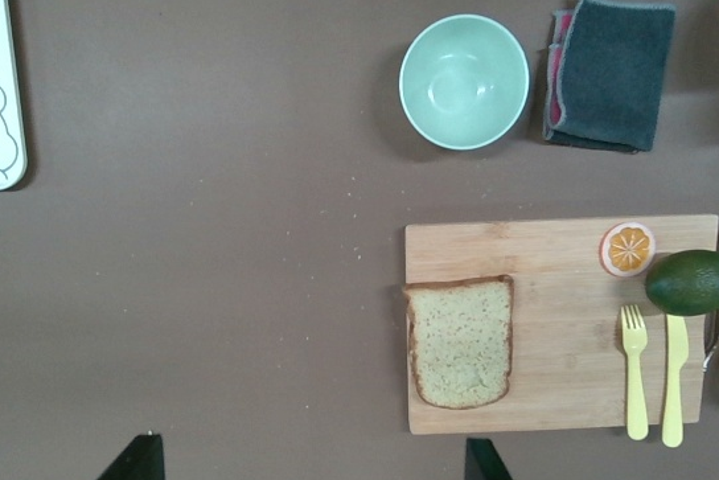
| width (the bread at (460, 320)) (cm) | 10.7 |
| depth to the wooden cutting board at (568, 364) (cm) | 56.0 |
